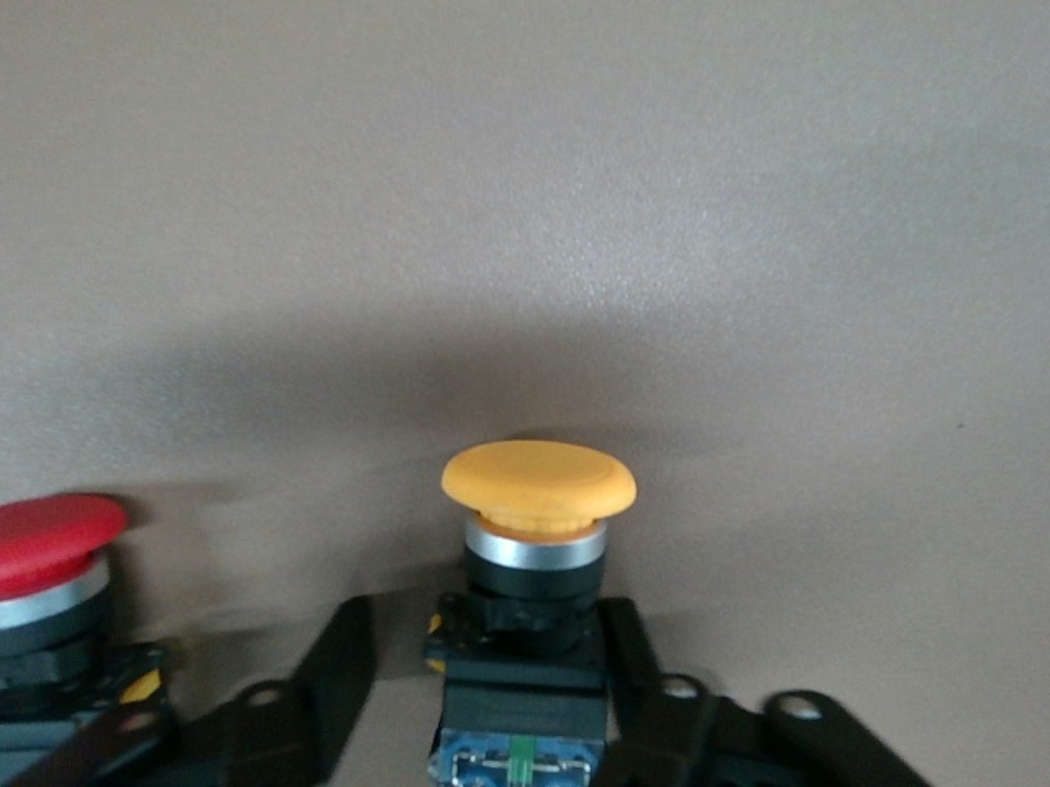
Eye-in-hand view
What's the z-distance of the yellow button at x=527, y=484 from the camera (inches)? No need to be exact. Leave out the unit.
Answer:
5
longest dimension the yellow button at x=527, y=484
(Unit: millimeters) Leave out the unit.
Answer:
41
